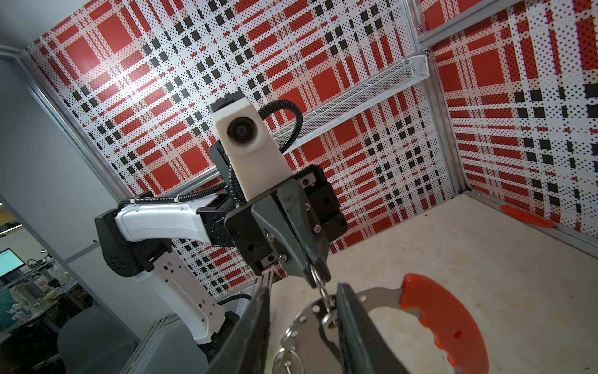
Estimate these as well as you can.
the surface at (321,257) depth estimate:
12.2 centimetres
camera depth of the surface at (210,54):
61.4 centimetres
the surface at (55,169) depth:
71.2 centimetres
